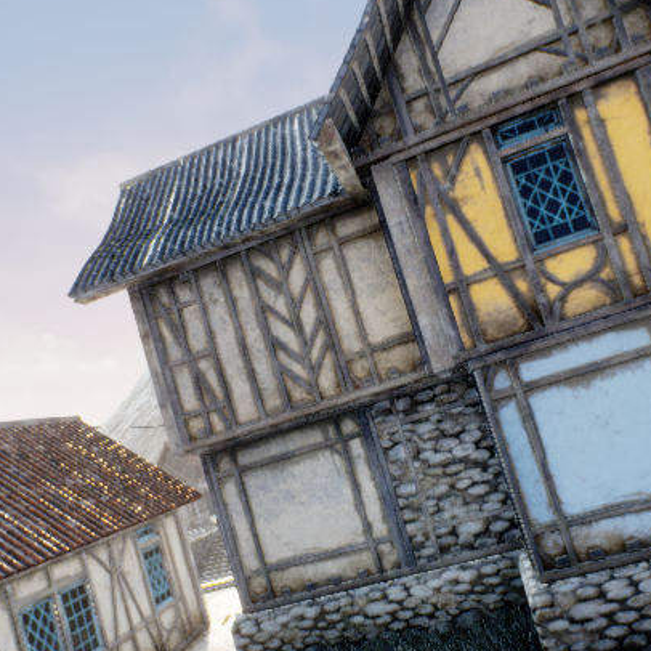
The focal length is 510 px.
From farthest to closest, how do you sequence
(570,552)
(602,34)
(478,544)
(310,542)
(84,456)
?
(84,456) → (310,542) → (478,544) → (602,34) → (570,552)

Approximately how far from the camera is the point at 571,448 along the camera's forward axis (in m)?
6.15

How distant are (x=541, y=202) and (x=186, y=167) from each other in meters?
7.52

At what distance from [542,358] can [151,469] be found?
429 inches

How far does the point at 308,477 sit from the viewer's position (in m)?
8.61

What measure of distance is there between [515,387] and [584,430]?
1.01 metres

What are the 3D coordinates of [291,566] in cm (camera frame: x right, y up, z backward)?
(-59, -417, -846)

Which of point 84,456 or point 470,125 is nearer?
point 470,125

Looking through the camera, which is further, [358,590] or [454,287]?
[358,590]

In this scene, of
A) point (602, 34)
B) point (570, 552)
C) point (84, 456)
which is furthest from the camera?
point (84, 456)

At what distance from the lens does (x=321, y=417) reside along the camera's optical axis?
28.3ft

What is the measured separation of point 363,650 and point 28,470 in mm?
7820

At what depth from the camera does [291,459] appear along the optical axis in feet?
28.7

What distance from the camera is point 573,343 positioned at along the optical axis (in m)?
6.31

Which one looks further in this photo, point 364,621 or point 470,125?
point 364,621

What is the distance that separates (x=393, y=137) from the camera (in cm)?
734

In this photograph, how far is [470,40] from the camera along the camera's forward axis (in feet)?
23.7

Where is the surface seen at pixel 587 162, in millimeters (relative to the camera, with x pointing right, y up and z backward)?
(3358, 2044, -6582)

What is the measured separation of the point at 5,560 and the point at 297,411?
5.13 metres

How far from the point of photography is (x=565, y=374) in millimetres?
6254

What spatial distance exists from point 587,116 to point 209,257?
19.4ft

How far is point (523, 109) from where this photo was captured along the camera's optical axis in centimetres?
688

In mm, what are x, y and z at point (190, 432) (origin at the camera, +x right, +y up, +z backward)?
(-2247, -1826, -8652)
